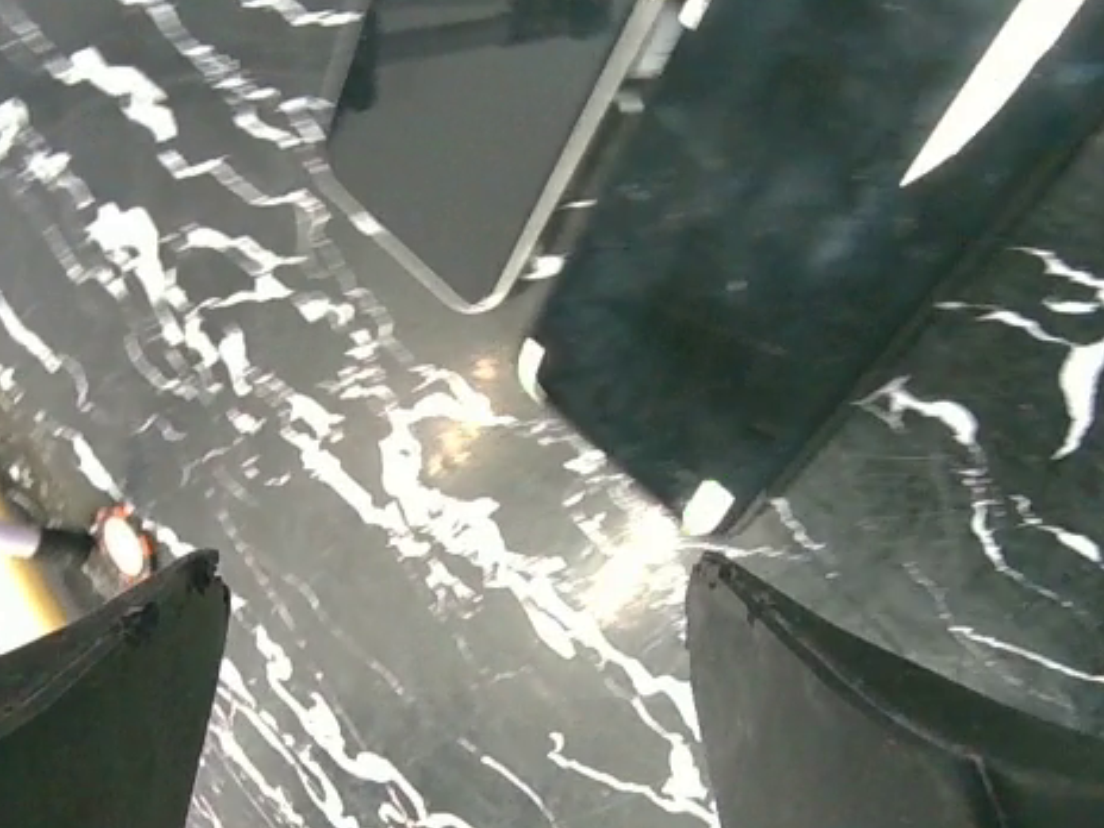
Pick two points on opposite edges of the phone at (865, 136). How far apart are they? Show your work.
True size ≈ 7.0 cm
Edge pixels: (709, 3), (989, 242)
Apparent size = √((989 - 709)² + (242 - 3)²) = 368 px
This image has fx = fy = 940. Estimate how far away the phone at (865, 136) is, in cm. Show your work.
Depth = focal length · true size / apparent size = 940 · 7.0 / 368 = 17.9 cm
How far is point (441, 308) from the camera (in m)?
0.255
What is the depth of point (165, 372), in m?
0.354
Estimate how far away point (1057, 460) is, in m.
0.174
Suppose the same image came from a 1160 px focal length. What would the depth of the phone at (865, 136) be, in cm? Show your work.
Depth = focal length · true size / apparent size = 1160 · 7.0 / 368 = 22.1 cm
